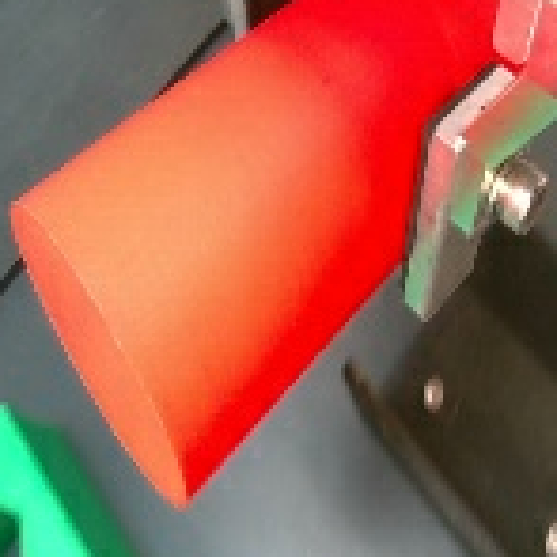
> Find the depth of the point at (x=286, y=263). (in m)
It's roughly 0.110 m from the lens.
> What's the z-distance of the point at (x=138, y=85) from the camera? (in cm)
I'd say 38.8 cm.
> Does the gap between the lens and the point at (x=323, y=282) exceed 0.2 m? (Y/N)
N.
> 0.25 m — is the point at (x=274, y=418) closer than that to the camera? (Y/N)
N.
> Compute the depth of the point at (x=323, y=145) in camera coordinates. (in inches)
Its depth is about 4.6 in.
